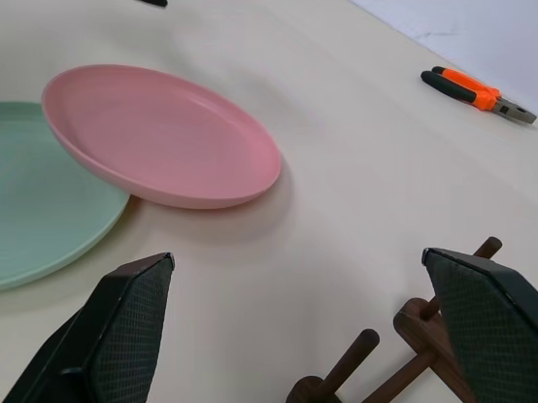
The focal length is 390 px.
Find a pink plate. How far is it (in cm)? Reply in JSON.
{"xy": [161, 137], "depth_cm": 34.3}
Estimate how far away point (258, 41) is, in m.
0.519
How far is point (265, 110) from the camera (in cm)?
41.0
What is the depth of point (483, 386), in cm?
7.9
